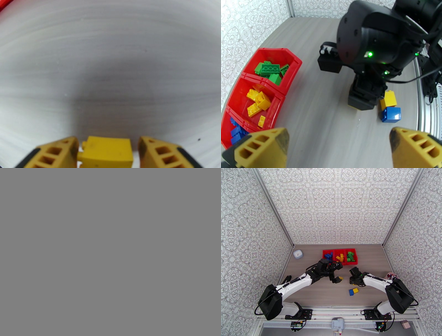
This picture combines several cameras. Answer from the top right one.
Operator: Which one is more distant from the lens: the blue brick at <391, 114> or point <322, 77>?
Robot: point <322, 77>
Operator: Which one is more distant from the lens: the red tray at <293, 59> or the yellow brick at <389, 98>?
Robot: red tray
Operator: Which one is more distant from the lens: point <296, 30> or point <320, 73>?
Robot: point <296, 30>
Operator: Which one is more distant from the lens: point <359, 4> or point <337, 111>?
Robot: point <337, 111>
